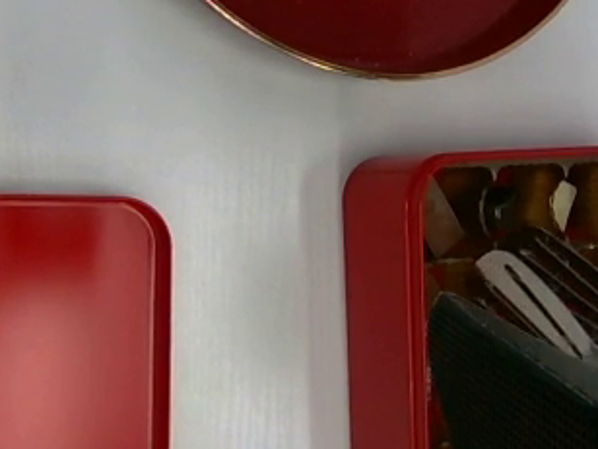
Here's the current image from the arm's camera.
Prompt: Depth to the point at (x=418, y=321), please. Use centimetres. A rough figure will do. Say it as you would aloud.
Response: Thirty-four centimetres.

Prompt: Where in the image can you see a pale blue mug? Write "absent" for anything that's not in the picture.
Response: absent

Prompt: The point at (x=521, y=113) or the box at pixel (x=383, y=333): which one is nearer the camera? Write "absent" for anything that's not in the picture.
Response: The box at pixel (x=383, y=333).

